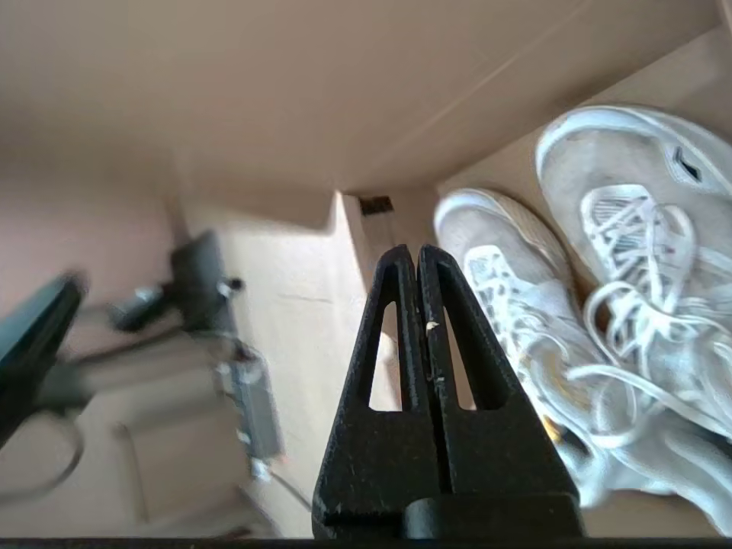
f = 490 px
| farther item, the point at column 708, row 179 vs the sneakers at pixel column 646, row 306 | the sneakers at pixel column 646, row 306 |
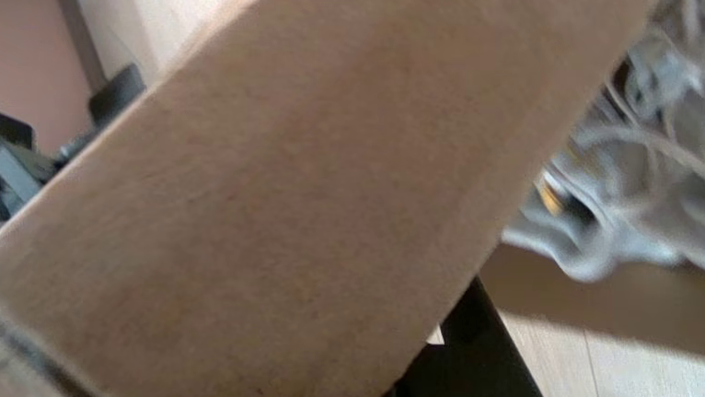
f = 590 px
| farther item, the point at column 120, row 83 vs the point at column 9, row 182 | the point at column 120, row 83 |
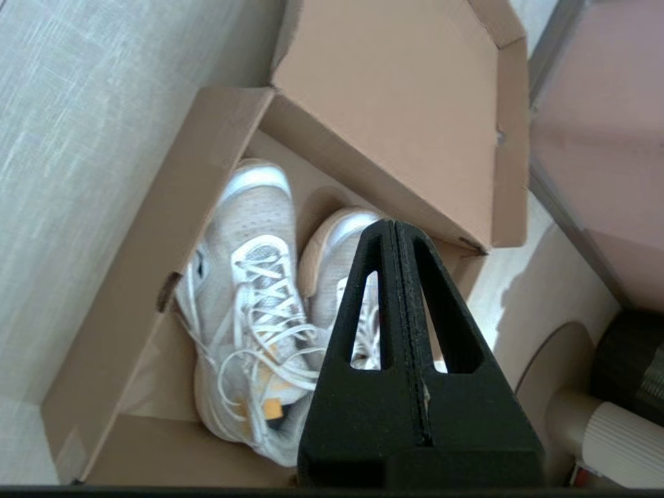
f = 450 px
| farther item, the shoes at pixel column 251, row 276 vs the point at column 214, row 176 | the shoes at pixel column 251, row 276 |
